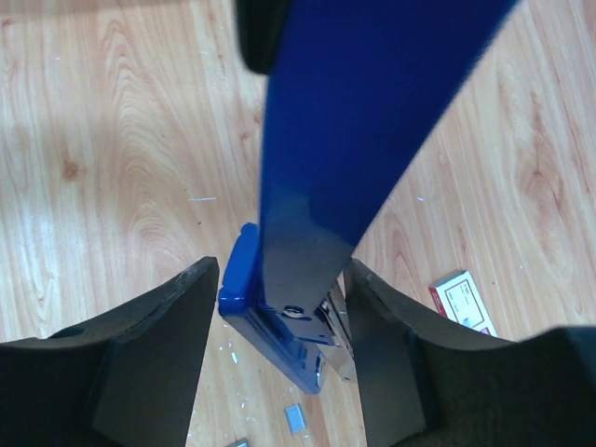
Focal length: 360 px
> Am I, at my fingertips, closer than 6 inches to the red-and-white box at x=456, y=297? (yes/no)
no
